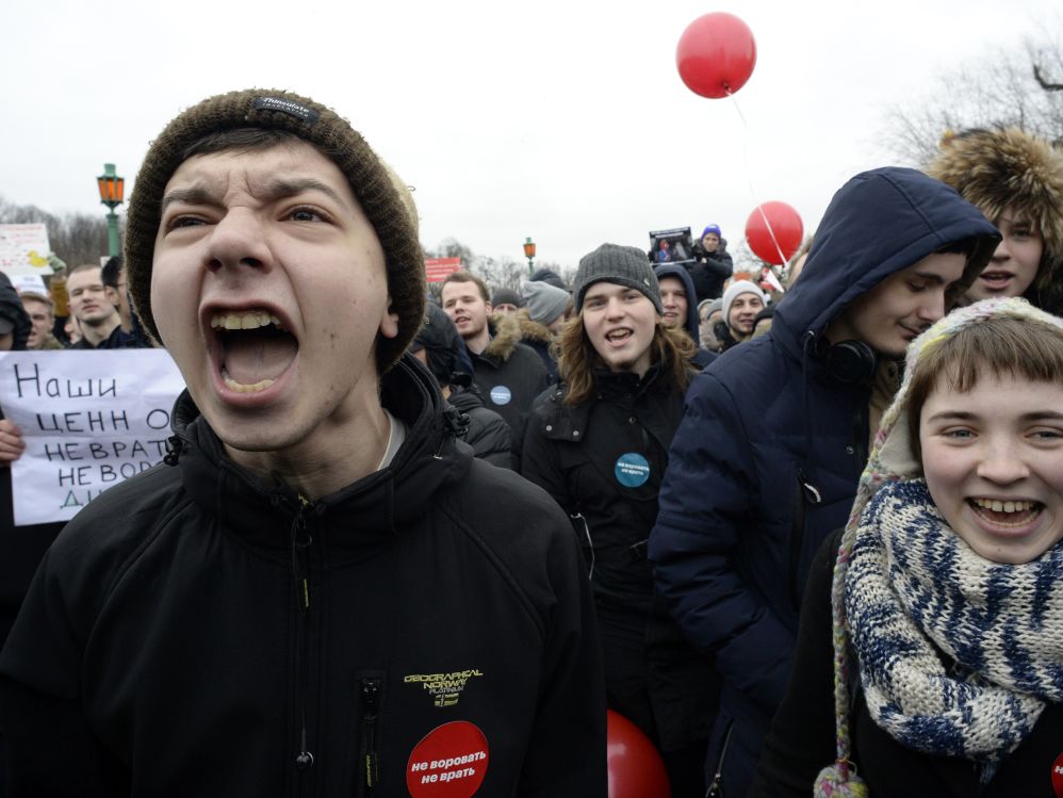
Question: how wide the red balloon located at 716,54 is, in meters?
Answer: Probably around 0.269 meters.

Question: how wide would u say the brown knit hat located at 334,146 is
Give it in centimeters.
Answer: That'd be about 24.8 centimeters.

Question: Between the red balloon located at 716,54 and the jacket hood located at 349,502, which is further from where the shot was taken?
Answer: I think the red balloon.

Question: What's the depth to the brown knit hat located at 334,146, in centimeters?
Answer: About 73.3 centimeters.

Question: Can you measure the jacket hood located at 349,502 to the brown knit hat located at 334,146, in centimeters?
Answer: Just about 30.5 centimeters.

